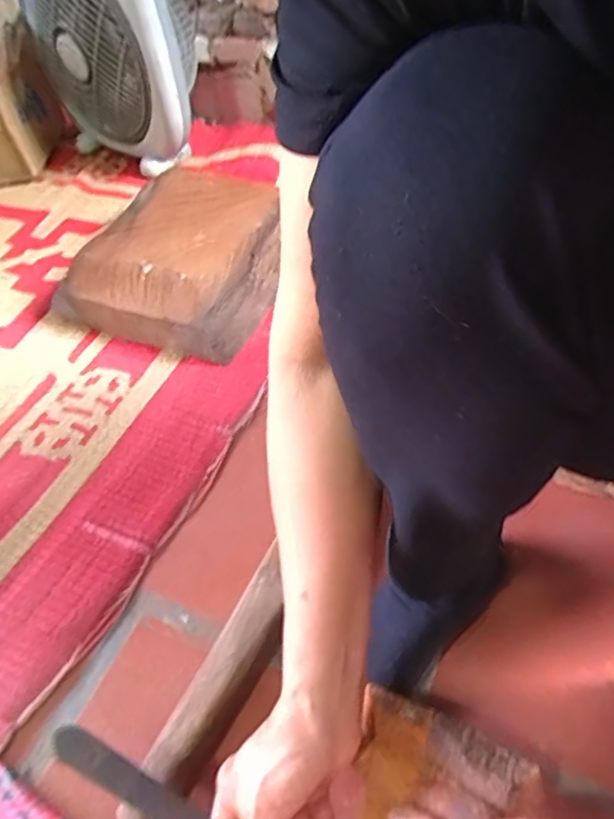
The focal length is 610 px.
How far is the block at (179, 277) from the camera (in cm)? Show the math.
Edges: (81, 249), (271, 306)
True span ≈ 26.9 cm
Span in the image = √((271 − 81)² + (306 − 249)²) = 198 px
Distance = focal length × true span ÷ span in the image = 610 × 26.9 ÷ 198 = 82.9 cm
